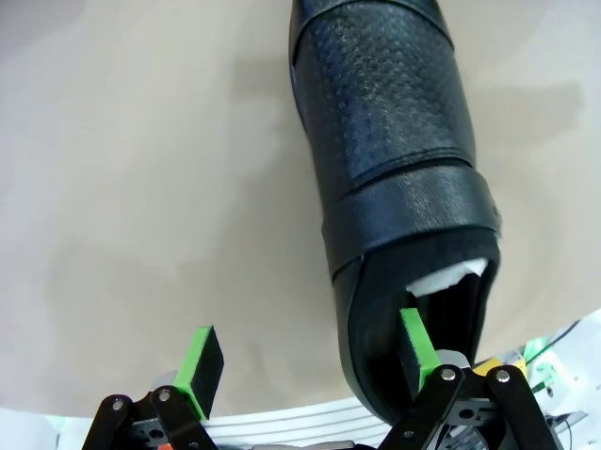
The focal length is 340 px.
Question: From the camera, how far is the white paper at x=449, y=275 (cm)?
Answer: 11.7

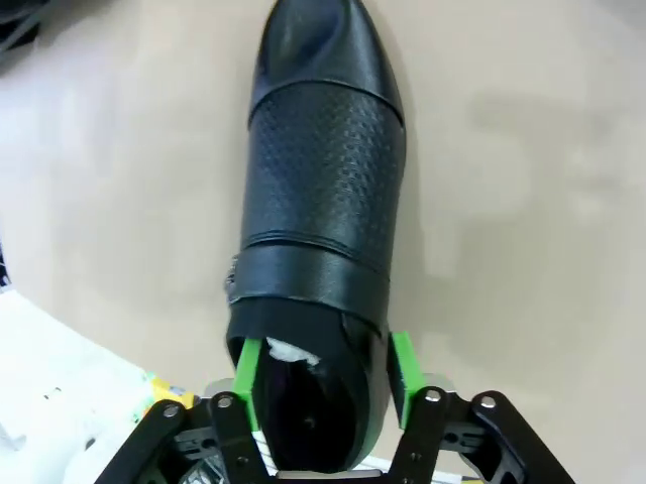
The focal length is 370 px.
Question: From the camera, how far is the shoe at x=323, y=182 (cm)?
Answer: 14.4

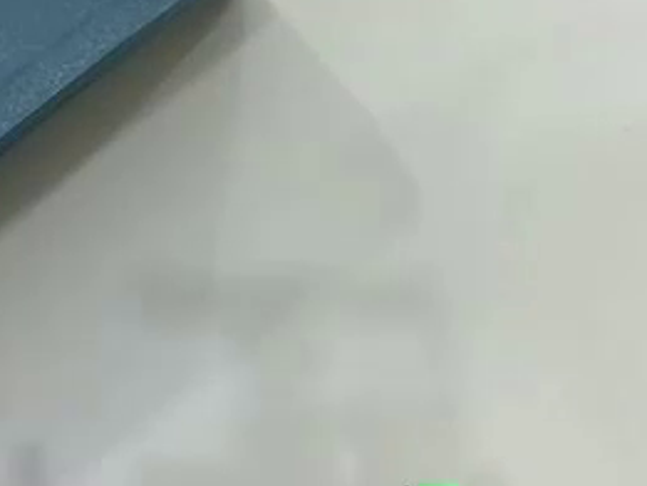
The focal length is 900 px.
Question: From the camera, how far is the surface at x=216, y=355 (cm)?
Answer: 24.3

